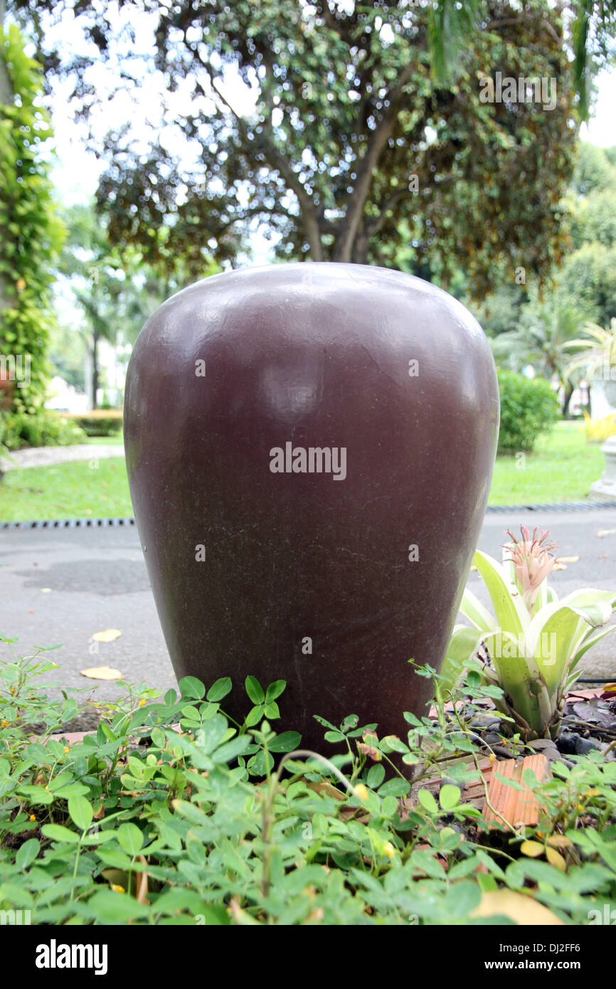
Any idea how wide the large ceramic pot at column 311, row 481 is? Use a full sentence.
The large ceramic pot at column 311, row 481 is approximately 0.63 metres in width.
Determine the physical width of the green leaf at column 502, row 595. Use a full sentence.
The estimated width of the green leaf at column 502, row 595 is 0.04 metres.
